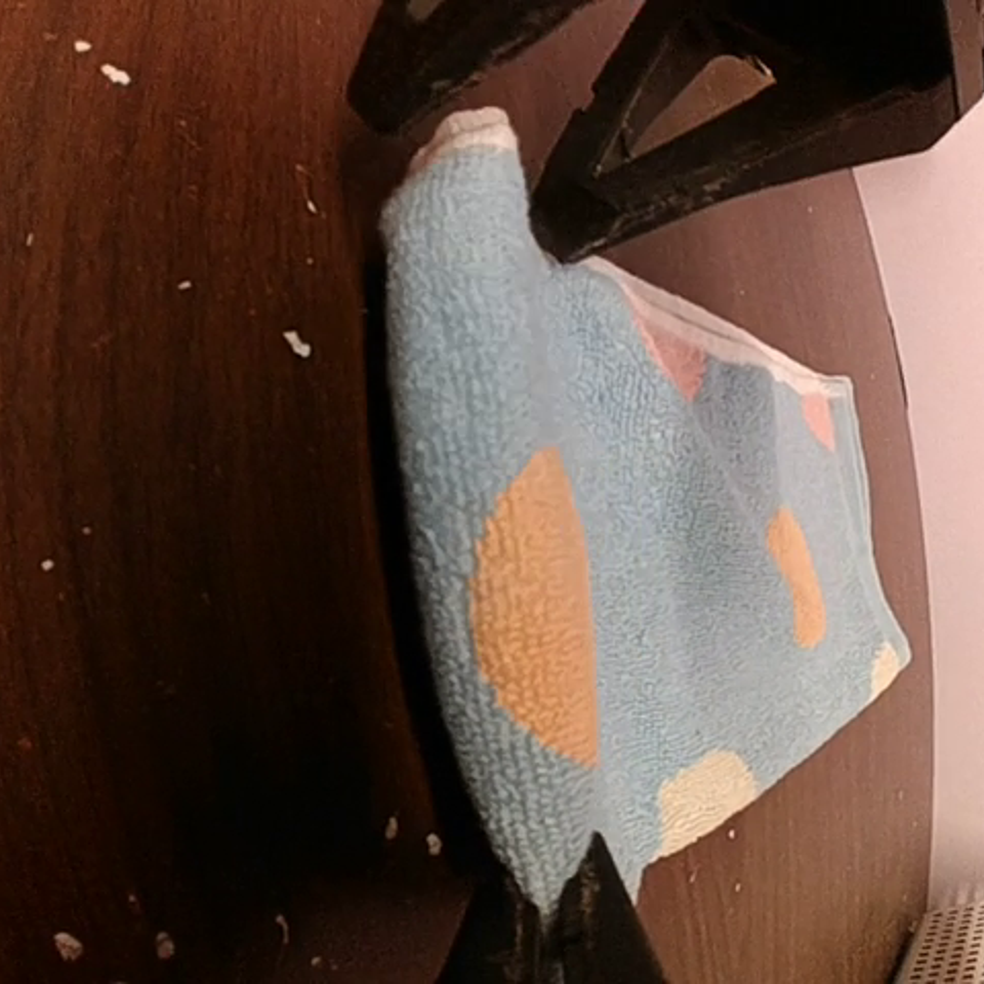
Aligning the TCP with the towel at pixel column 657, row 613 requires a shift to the right.
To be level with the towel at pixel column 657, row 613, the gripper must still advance 0.055 m.
